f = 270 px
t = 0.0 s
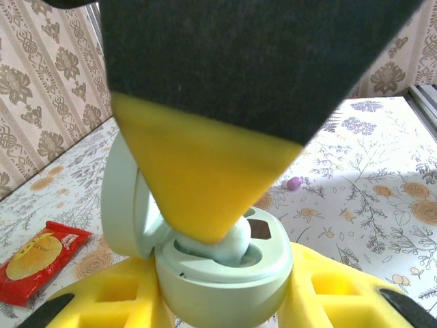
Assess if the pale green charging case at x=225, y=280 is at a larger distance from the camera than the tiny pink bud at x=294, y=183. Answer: no
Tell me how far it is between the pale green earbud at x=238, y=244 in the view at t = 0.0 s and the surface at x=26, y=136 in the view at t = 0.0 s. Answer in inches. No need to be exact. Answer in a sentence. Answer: I'd say 24 in.
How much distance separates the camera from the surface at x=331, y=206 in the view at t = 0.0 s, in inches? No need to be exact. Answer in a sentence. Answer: I'd say 13 in.
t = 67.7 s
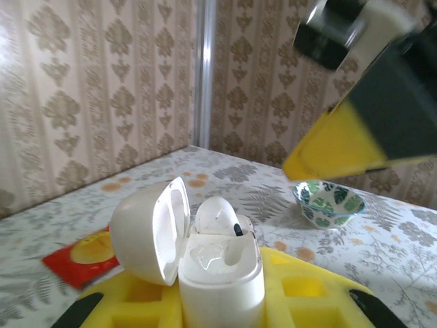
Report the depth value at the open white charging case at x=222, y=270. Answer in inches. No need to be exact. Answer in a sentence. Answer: I'd estimate 2 in.
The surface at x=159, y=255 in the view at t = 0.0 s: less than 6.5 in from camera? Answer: yes
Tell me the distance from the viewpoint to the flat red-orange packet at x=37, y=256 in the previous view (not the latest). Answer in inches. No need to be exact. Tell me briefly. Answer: Roughly 13 in from the viewpoint.
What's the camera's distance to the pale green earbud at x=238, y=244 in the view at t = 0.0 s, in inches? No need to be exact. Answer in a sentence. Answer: It's about 3 in away.
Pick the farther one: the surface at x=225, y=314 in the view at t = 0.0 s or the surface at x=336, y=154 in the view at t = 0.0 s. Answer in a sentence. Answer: I think the surface at x=336, y=154 in the view at t = 0.0 s.
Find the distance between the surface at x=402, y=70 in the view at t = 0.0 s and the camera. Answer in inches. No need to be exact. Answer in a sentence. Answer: That's 23 in.
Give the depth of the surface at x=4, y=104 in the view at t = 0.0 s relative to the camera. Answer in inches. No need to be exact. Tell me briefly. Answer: 19 in.
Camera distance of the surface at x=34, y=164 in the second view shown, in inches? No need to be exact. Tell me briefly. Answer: About 19 in.
